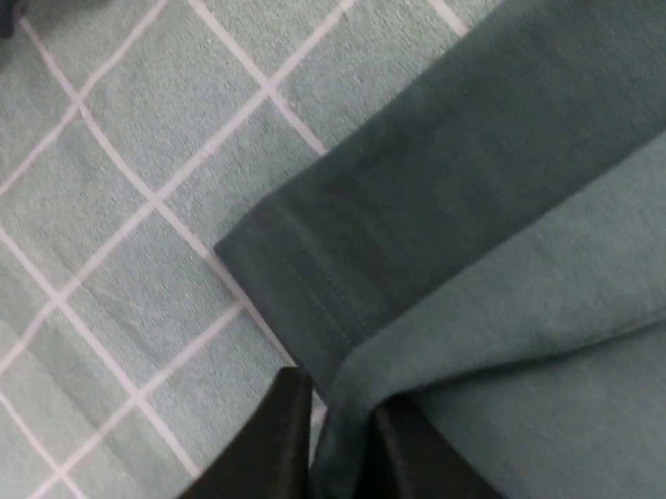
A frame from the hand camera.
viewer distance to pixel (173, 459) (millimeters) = 201
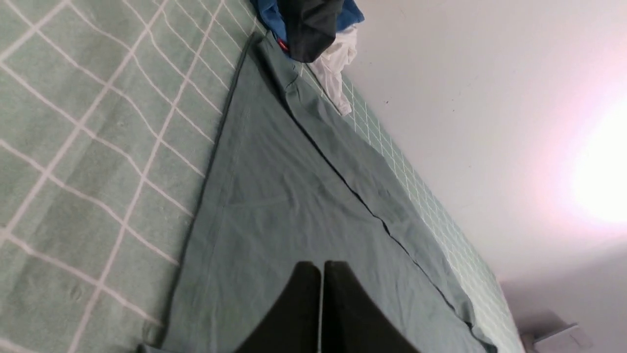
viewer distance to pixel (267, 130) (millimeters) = 442
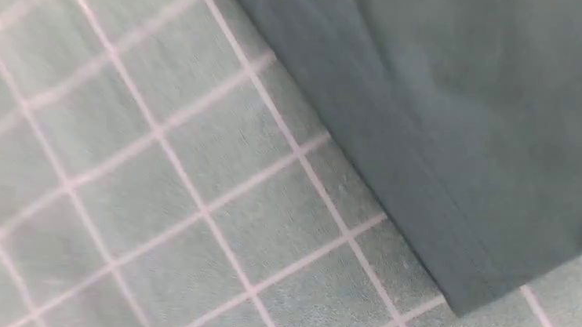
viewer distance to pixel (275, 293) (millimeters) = 298
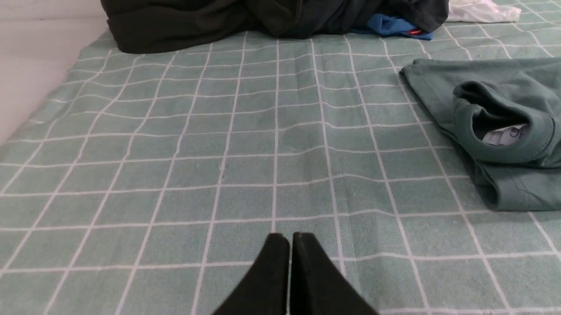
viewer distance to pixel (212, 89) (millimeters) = 473
